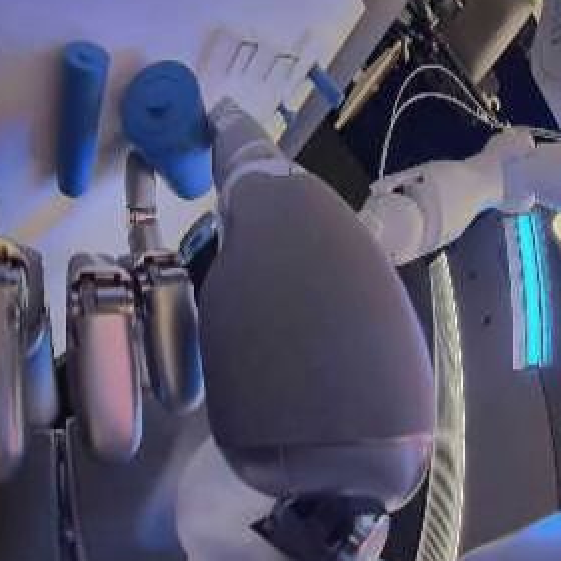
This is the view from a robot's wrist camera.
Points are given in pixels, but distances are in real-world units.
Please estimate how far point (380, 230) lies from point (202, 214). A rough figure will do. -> Roughly 25 centimeters.
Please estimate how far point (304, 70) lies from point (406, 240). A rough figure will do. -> Roughly 25 centimeters.
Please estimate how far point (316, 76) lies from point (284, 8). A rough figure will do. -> Roughly 11 centimeters.
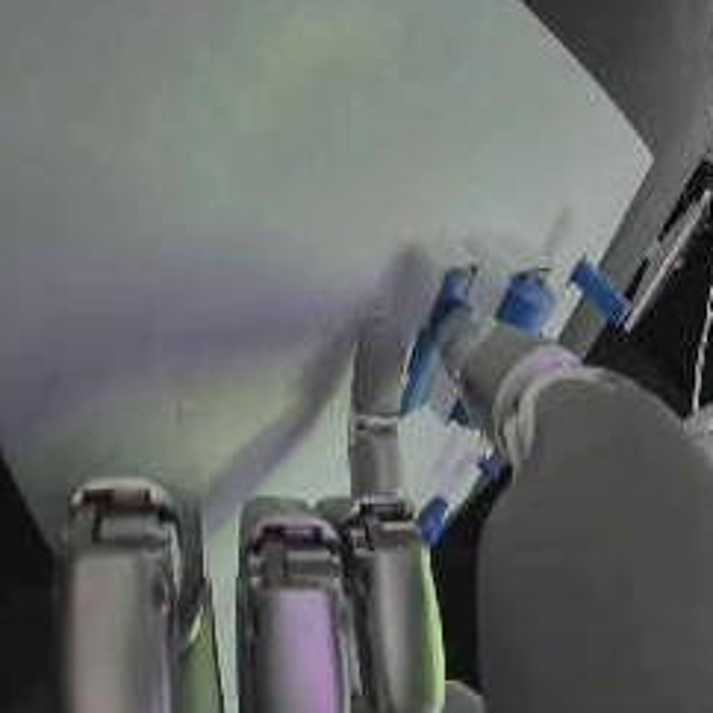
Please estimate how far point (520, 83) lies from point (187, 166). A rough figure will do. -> Roughly 10 centimeters.
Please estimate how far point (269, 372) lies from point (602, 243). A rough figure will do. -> Roughly 28 centimeters.
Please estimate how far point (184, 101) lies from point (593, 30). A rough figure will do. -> Roughly 15 centimeters.
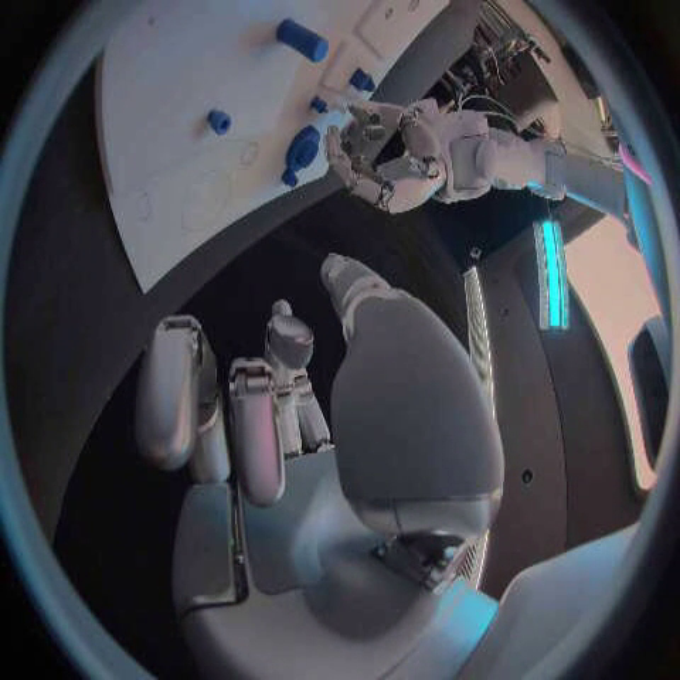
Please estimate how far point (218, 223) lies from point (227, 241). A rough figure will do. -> Roughly 9 centimeters.
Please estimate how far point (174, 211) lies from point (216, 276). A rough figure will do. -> Roughly 17 centimeters.
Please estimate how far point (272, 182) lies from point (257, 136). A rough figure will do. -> Roughly 9 centimeters.
